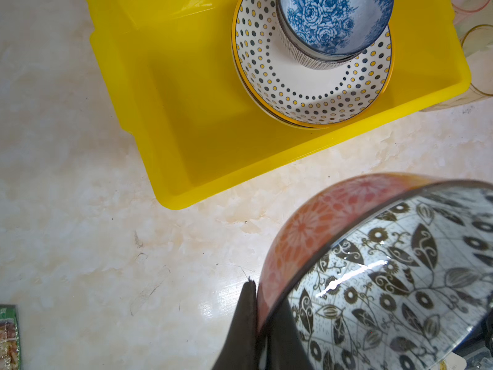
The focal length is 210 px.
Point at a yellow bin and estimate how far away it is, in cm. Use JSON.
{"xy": [208, 140], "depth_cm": 28.3}
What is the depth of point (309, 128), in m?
0.25
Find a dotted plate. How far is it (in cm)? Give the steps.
Location: (311, 98)
Endpoints: (234, 52), (386, 85)
Size in pixels = sqrt((386 - 234)^2 + (85 - 52)^2) = 156 px
Real size ≈ 19.0 cm
Depth = focal length * real size / size in pixels = 210 * 19.0 / 156 = 25.6 cm
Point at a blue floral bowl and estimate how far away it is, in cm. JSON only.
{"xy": [327, 30], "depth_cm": 24.9}
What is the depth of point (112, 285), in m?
0.27
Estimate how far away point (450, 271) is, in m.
0.11
